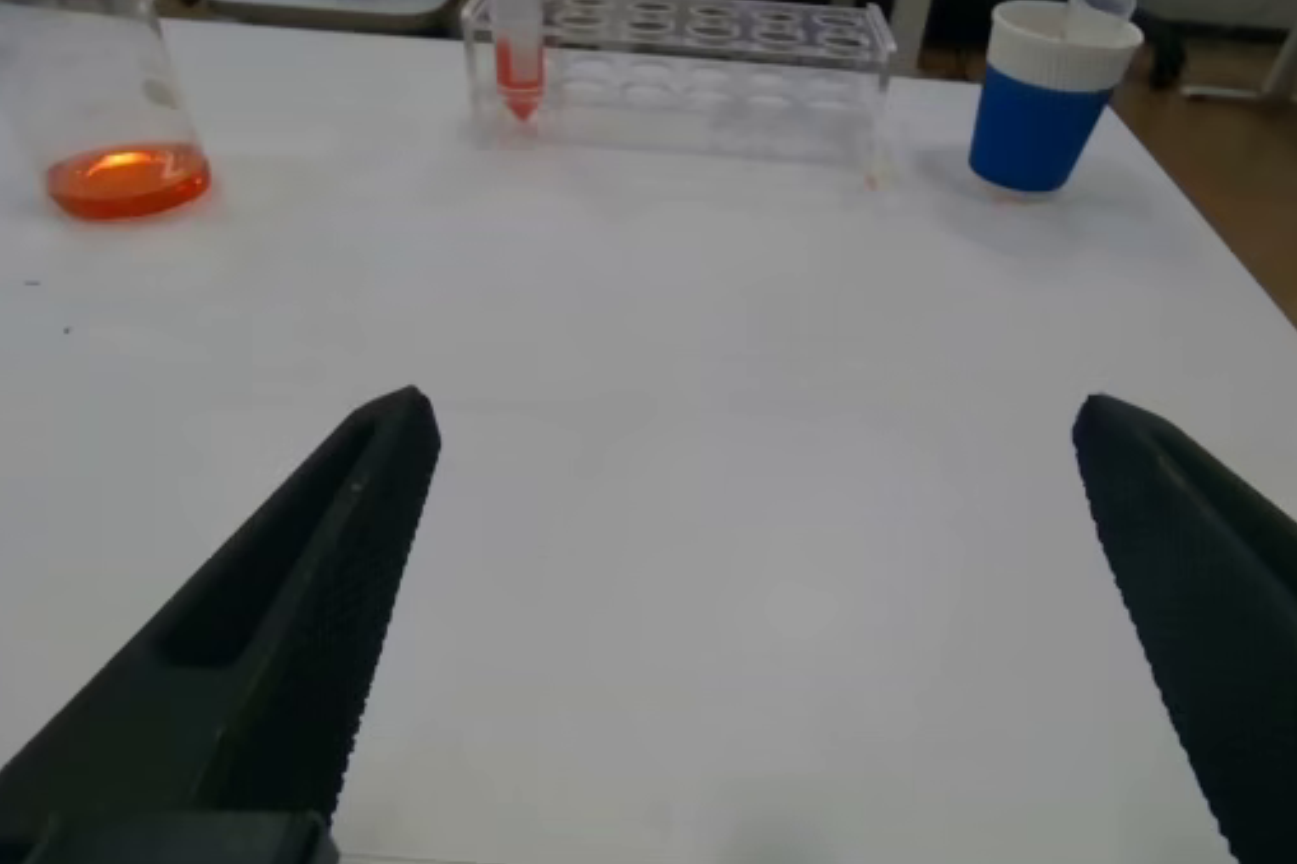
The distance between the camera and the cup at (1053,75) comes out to 430 millimetres.
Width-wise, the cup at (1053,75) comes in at 63 millimetres.
